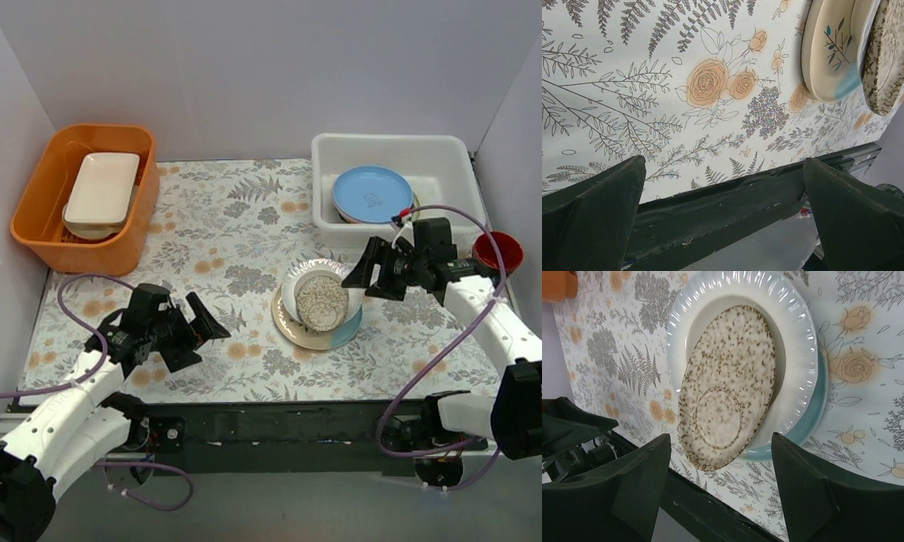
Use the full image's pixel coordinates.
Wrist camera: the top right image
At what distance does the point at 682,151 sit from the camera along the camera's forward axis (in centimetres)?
23.4

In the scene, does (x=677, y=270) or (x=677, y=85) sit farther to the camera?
(x=677, y=270)

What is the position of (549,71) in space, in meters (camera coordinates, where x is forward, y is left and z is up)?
(0.137, 0.088, 0.033)

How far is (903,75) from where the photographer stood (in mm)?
318

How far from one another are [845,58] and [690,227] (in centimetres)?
27.1

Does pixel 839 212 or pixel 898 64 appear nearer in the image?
pixel 839 212

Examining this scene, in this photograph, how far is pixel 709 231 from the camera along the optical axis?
34.6 centimetres

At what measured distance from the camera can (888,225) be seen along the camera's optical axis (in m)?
0.07

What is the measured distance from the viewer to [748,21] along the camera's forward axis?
0.668 feet

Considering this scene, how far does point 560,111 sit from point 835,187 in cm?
14.6

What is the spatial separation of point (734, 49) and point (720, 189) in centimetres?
16.8

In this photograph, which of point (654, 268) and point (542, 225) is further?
point (654, 268)

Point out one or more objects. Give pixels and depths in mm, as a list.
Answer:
- cream floral plate (828,37): 272 mm

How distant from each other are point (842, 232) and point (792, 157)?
30.0 centimetres

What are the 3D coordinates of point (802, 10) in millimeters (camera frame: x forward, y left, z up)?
(236, -71, 111)

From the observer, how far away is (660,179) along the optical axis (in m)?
0.23

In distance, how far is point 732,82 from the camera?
0.749 feet

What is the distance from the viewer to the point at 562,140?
16.1 cm
